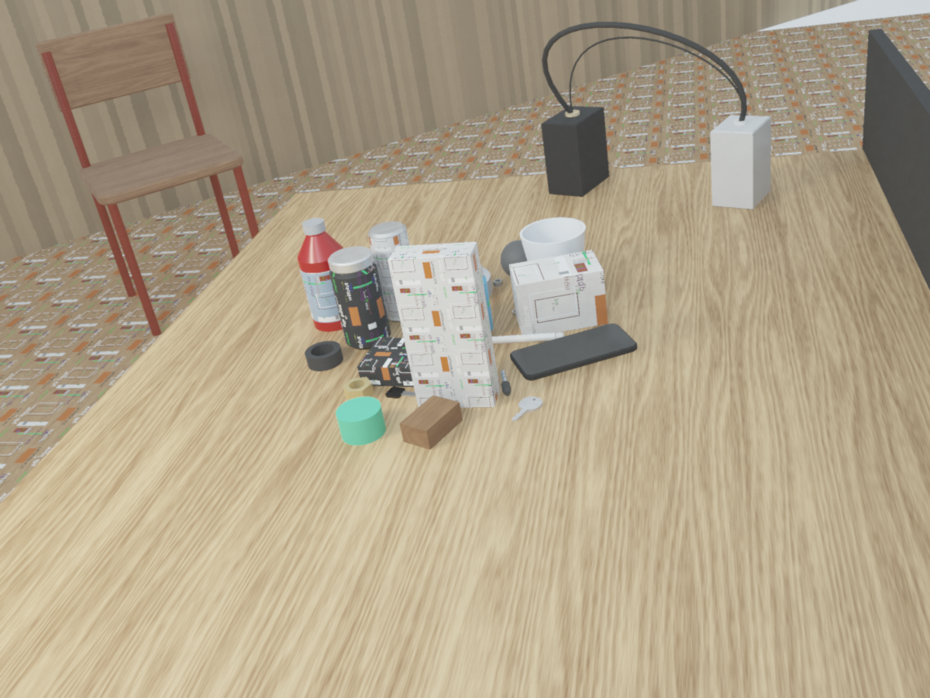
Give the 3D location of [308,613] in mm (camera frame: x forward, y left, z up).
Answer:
(857, 141, -238)

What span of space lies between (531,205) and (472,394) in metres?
0.64

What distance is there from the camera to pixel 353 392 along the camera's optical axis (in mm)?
1156

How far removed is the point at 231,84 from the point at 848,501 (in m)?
3.56

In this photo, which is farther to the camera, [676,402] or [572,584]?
[676,402]

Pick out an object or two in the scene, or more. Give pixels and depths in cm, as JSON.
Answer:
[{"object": "jar", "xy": [359, 296], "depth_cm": 123.8}, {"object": "box", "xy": [446, 323], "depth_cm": 106.4}]

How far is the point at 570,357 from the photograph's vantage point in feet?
3.83

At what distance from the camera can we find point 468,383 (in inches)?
43.27

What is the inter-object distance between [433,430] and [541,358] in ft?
0.64

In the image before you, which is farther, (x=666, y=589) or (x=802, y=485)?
(x=802, y=485)

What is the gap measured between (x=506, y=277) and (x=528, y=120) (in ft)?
10.19

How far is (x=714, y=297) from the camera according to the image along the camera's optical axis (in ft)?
4.14

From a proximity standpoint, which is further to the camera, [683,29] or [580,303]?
[683,29]

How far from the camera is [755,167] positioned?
4.821ft

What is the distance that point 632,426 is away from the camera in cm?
103.5

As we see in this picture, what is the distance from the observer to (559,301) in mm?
1221

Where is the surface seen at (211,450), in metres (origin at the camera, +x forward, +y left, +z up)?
(1.119, 0.299, -0.120)

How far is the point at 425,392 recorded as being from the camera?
44.02 inches
